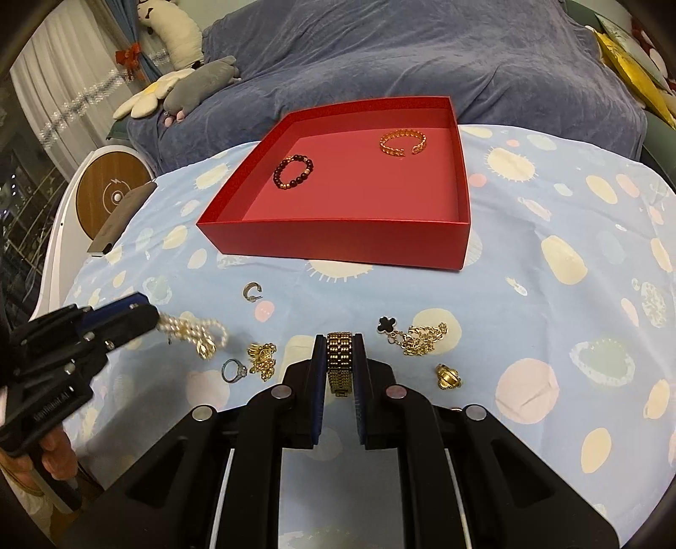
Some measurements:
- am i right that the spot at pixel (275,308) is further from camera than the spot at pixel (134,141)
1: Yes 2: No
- 2: No
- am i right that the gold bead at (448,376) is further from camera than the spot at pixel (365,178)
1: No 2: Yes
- 1: No
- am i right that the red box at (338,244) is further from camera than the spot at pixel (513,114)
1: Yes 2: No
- 2: No
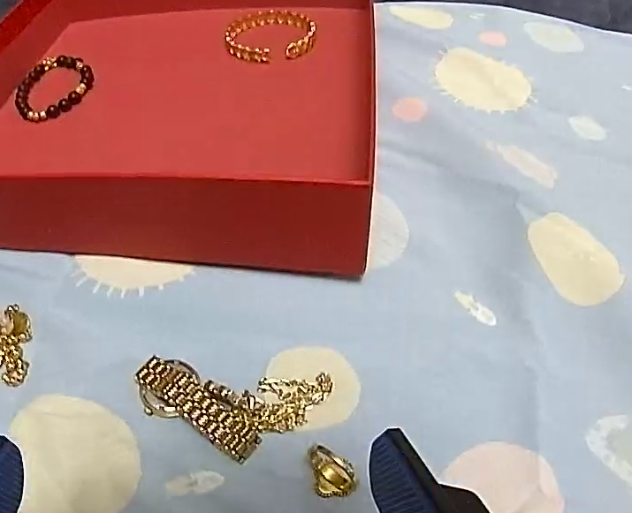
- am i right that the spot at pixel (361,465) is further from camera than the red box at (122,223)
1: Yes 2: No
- 2: No
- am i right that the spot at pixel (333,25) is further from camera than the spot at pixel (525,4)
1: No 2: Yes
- 1: No
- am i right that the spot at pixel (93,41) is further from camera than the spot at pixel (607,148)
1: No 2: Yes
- 2: Yes
